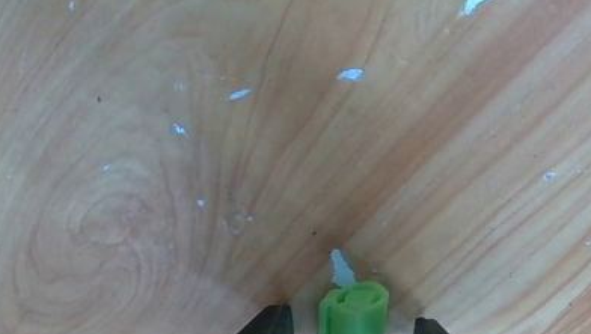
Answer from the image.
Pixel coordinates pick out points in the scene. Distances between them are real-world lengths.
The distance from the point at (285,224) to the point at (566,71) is 6 cm.
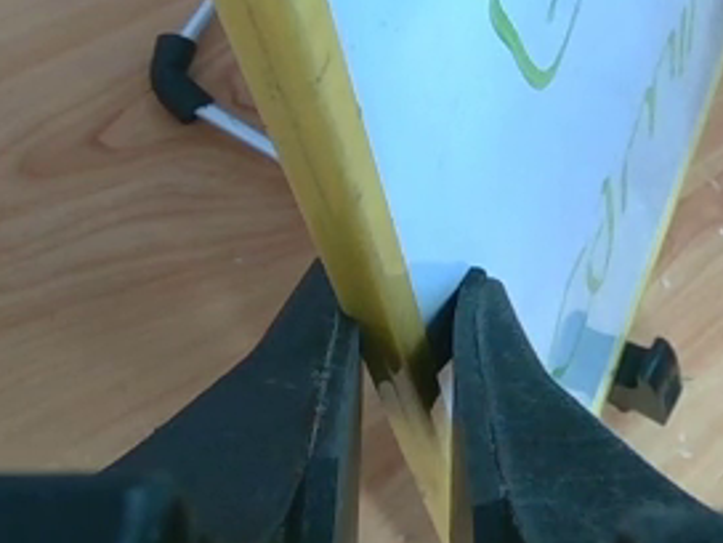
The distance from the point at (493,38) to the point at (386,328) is 3 cm.
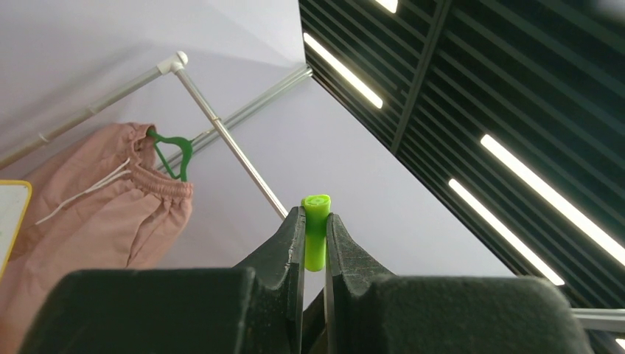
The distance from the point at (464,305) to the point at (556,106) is 213 cm.
